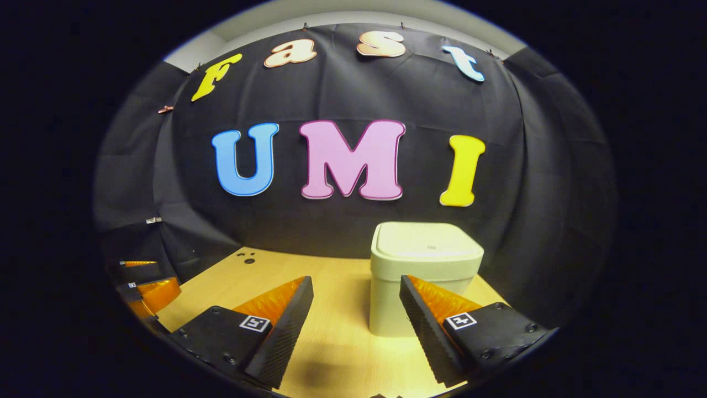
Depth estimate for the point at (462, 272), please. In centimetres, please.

Approximately 21.3 centimeters.

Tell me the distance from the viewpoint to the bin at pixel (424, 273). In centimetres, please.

Approximately 22.7 centimeters.

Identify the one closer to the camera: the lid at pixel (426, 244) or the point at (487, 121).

The lid at pixel (426, 244).

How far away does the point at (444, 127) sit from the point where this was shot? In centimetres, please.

Approximately 50.1 centimeters.

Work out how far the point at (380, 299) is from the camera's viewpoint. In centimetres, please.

Approximately 26.3 centimeters.

